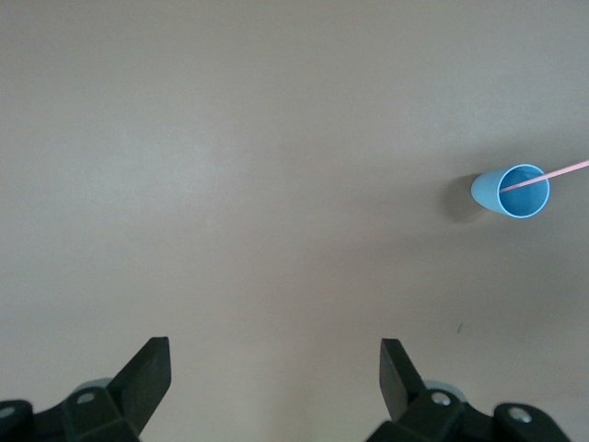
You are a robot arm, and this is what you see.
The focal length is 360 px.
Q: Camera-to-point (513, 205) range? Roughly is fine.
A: Roughly 0.58 m
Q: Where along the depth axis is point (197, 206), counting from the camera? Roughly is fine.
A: Roughly 0.62 m
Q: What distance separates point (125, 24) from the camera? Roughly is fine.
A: Roughly 0.58 m
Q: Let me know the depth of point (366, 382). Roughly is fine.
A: Roughly 0.66 m
